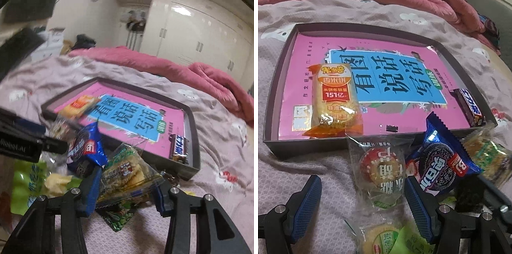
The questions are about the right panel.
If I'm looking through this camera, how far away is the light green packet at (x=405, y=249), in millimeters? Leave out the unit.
84
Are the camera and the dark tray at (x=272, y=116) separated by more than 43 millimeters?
yes
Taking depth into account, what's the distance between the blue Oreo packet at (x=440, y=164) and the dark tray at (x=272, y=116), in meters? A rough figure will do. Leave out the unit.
0.15
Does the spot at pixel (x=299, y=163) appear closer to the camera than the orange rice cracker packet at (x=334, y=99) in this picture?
yes
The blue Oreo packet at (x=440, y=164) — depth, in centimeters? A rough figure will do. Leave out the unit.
12
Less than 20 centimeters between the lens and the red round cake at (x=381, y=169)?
yes
